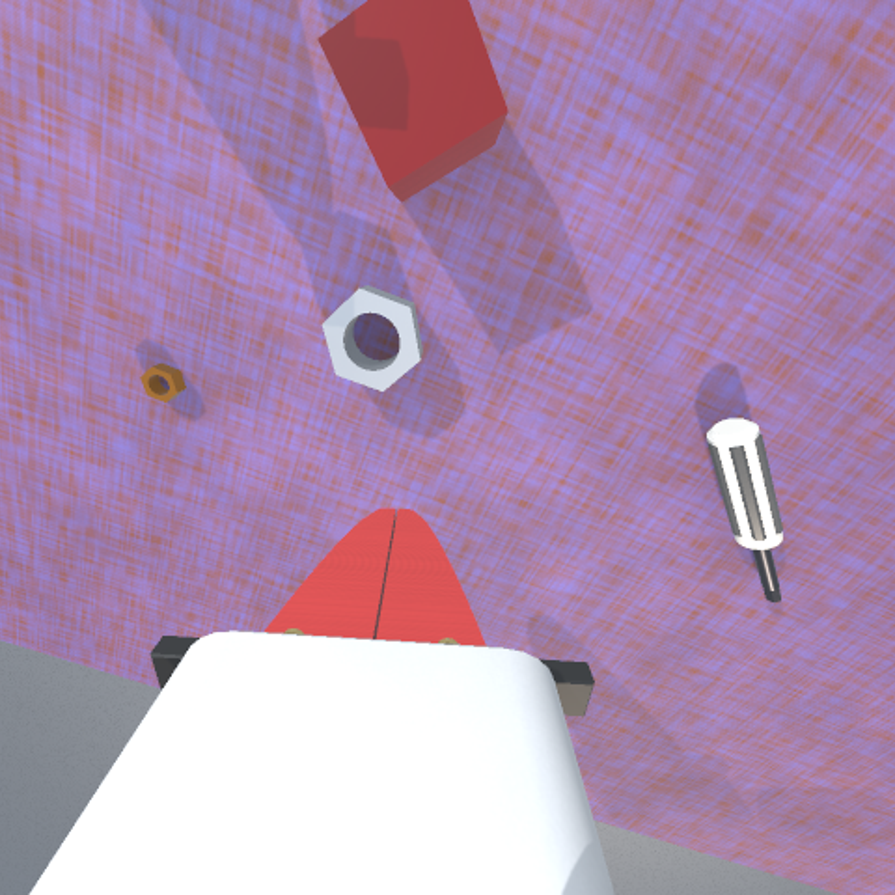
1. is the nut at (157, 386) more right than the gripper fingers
no
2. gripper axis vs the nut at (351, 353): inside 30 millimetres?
no
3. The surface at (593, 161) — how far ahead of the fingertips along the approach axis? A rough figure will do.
approximately 6 centimetres
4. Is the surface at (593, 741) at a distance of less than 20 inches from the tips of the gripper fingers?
yes
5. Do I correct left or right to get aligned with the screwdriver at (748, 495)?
right
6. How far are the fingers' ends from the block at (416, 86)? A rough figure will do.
approximately 14 centimetres
